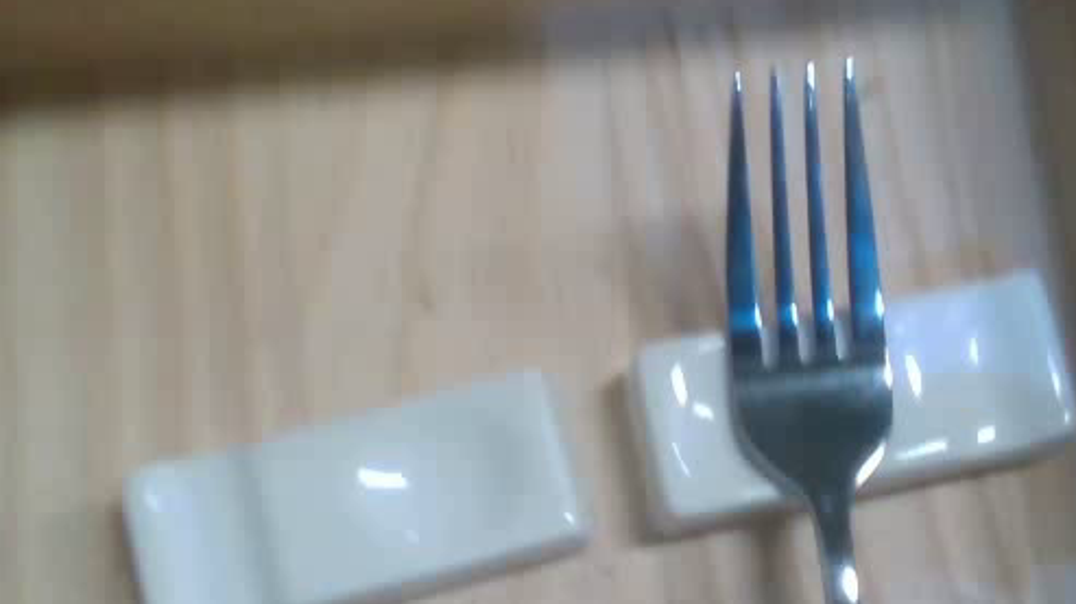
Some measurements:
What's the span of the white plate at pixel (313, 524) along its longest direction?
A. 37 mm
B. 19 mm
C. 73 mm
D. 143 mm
C
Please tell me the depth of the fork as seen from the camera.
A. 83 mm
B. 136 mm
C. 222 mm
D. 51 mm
C
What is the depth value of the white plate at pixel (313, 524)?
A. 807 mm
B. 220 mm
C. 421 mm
B
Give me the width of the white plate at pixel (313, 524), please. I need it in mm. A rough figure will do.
31 mm
